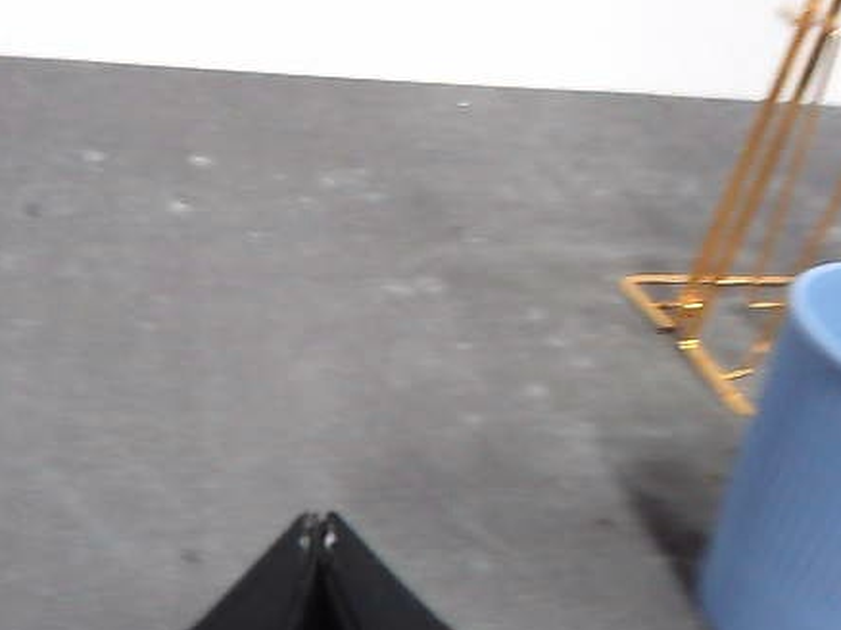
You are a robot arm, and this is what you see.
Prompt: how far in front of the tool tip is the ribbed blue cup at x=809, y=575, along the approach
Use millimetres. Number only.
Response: 89

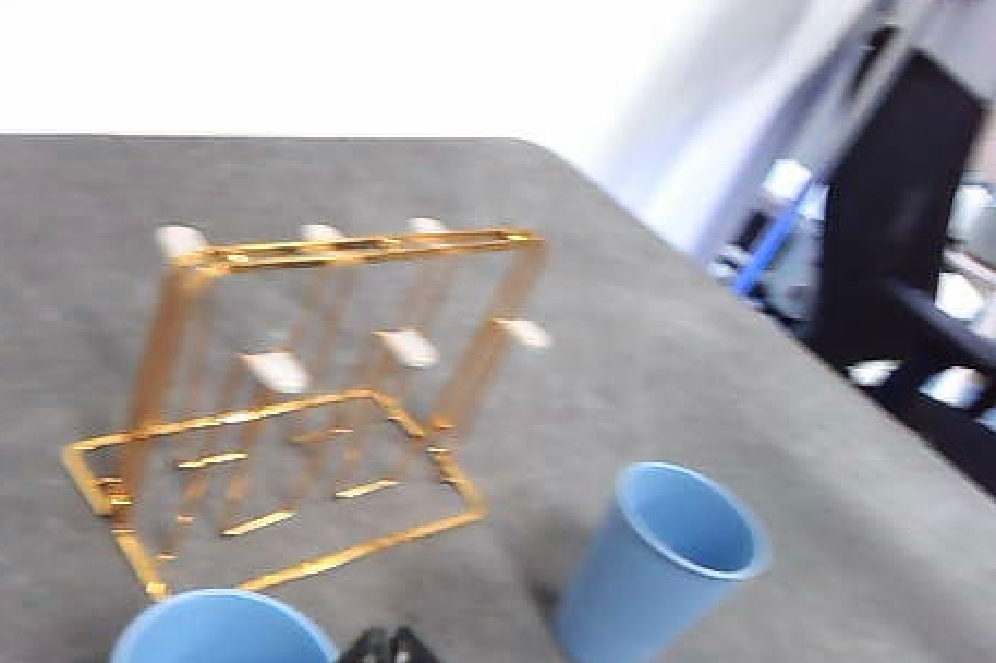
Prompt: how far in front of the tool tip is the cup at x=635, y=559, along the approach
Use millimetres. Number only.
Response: 330

